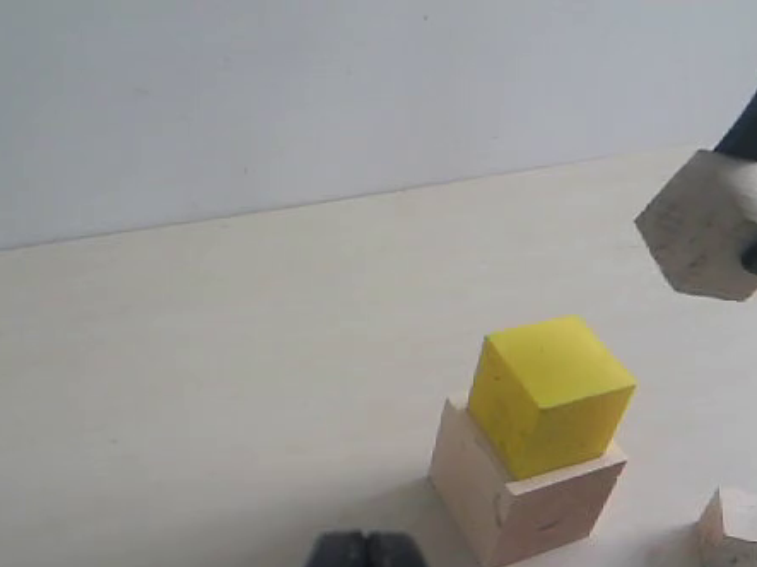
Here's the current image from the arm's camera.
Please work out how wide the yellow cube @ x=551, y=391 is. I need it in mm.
91

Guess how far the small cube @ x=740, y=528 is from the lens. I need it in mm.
511

